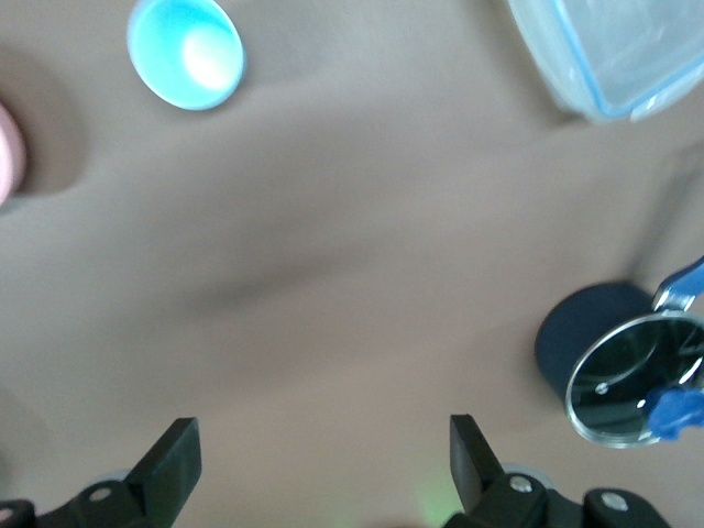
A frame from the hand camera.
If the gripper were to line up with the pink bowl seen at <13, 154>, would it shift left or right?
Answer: That's left.
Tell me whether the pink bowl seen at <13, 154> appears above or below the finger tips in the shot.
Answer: In the shot, the pink bowl seen at <13, 154> is above the finger tips.
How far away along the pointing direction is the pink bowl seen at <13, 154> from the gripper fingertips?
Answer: I'd say 21.7 centimeters.
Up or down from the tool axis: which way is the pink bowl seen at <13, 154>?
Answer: Go up.
